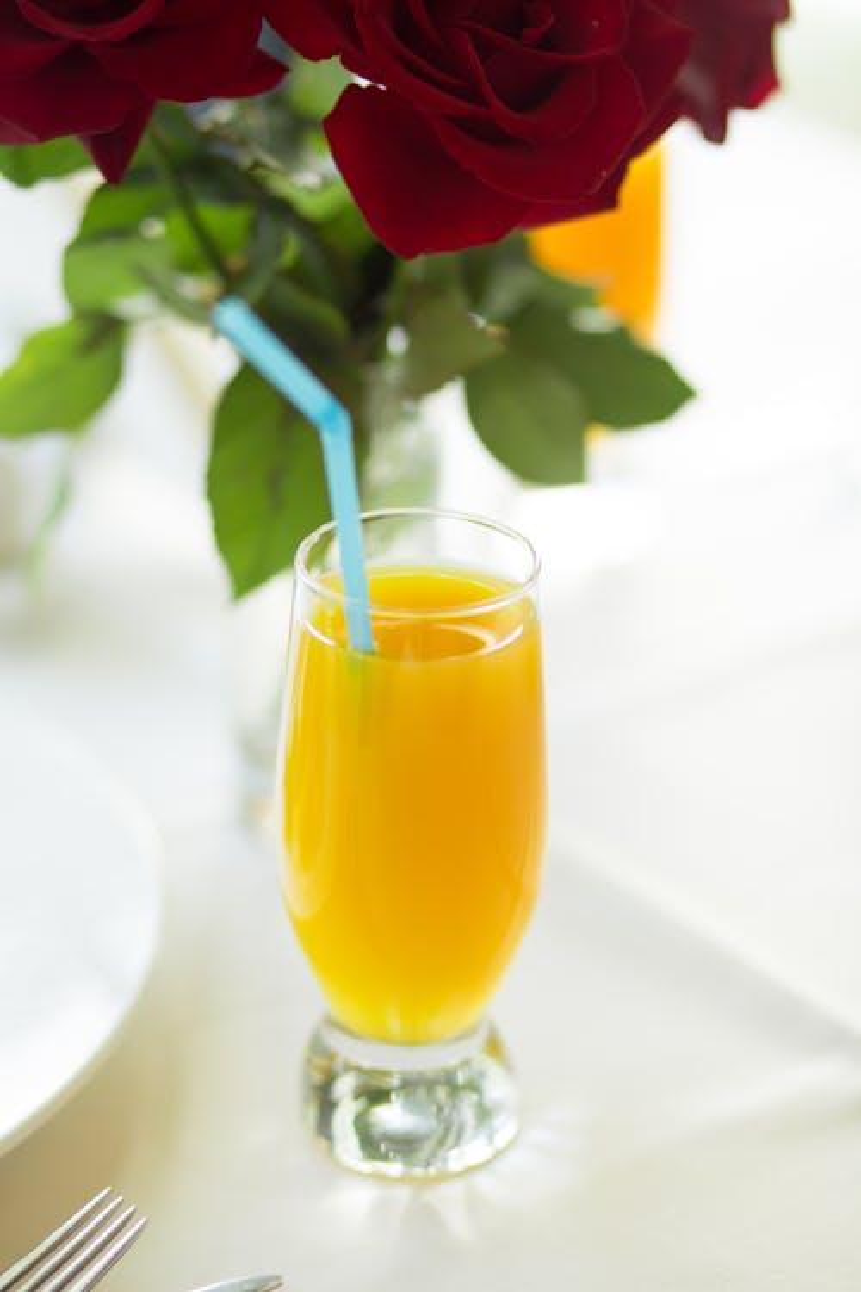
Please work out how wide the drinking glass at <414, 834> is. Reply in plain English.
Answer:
About 6.3cm, judging by the image.
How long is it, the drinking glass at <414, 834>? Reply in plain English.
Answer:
My estimate is 16.3cm.
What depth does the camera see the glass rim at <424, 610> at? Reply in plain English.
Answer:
It's about 59.6cm away.
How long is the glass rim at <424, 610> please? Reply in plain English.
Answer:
I'd put the glass rim at <424, 610> at 5.8cm.
